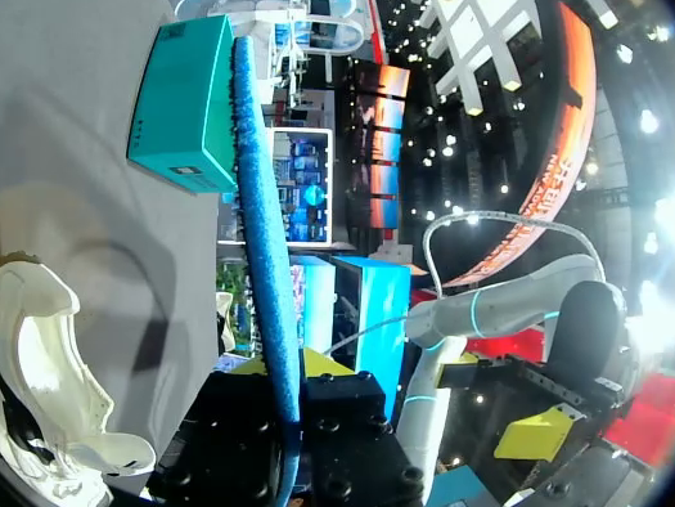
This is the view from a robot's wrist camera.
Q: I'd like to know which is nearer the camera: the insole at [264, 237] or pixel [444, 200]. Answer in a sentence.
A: Of the insole at [264, 237] and pixel [444, 200], the camera is closer to the insole at [264, 237].
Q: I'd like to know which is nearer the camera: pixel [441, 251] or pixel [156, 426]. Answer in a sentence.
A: Of pixel [441, 251] and pixel [156, 426], the camera is closer to pixel [156, 426].
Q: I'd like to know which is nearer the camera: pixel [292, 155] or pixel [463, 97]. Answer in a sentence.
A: Of pixel [292, 155] and pixel [463, 97], the camera is closer to pixel [463, 97].
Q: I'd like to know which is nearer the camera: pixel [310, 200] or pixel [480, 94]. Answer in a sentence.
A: Of pixel [310, 200] and pixel [480, 94], the camera is closer to pixel [480, 94].
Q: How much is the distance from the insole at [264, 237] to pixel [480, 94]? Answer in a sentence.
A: The Euclidean distance from the insole at [264, 237] to pixel [480, 94] measures 5.69 m.
